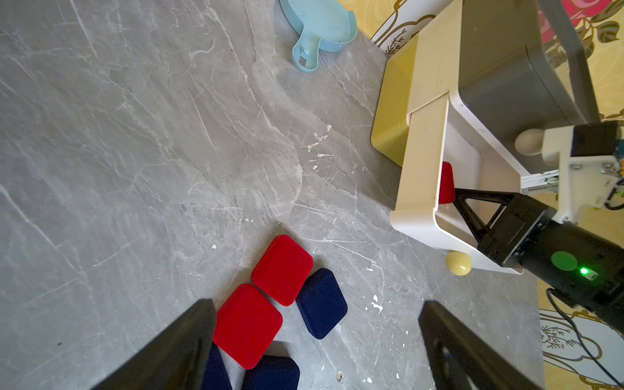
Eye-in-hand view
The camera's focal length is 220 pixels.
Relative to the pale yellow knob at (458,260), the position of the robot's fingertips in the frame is lower.
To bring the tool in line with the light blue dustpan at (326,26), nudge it right.
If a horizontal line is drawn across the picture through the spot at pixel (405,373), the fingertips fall above it.
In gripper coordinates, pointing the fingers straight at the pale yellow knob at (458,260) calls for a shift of 17 cm right and 9 cm down.
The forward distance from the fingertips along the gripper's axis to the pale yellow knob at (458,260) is 13 cm.
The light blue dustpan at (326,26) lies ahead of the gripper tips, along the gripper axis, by 38 cm.
